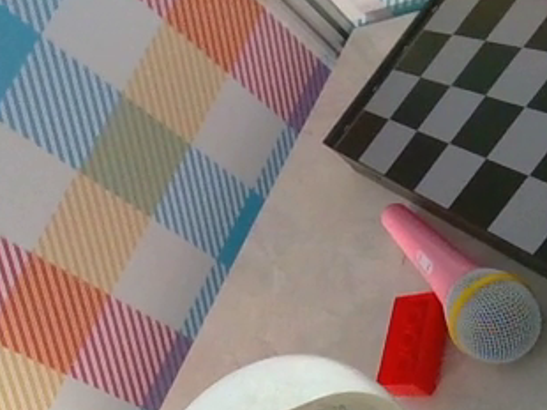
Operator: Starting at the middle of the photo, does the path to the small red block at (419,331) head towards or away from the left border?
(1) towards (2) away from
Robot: (2)
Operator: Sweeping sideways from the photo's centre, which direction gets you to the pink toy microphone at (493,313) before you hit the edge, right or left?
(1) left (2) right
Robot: (2)
